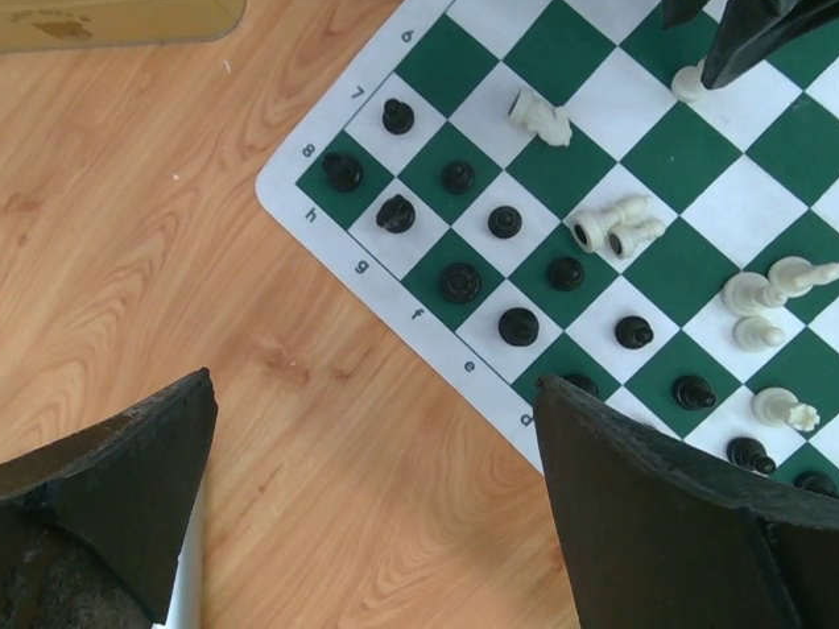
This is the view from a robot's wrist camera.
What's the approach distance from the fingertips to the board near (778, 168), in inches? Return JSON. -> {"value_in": 5.1}
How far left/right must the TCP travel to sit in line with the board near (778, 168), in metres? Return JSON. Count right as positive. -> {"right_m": 0.179}
